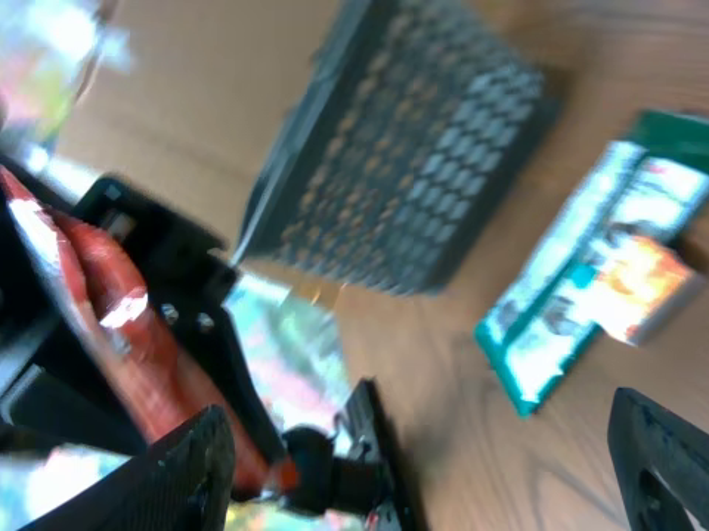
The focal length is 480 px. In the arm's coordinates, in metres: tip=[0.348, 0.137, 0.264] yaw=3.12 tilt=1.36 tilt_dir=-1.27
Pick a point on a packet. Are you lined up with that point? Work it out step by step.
Packet: pixel (95, 319)
Spot straight below the gripper: right of the picture
Error right in the picture ~ -0.072 m
Error up in the picture ~ 0.046 m
Picture right, in the arm's axes = (cos(yaw), sin(yaw)) = (cos(3.12), sin(3.12)) = (-1.000, 0.022)
Picture up, in the arm's axes = (-sin(yaw), cos(yaw)) = (-0.022, -1.000)
Move = error right * picture right + error up * picture up = -0.072 * (-1.000, 0.022) + 0.046 * (-0.022, -1.000) = (0.071, -0.048) m
Goal = tip + move = (0.348, 0.137) + (0.071, -0.048) = (0.419, 0.089) m
Distance to move = sqrt(0.071**2 + (-0.048)**2) = 0.086 m
Lined up (within 0.02 m)? 0.086 >= 0.02, so no
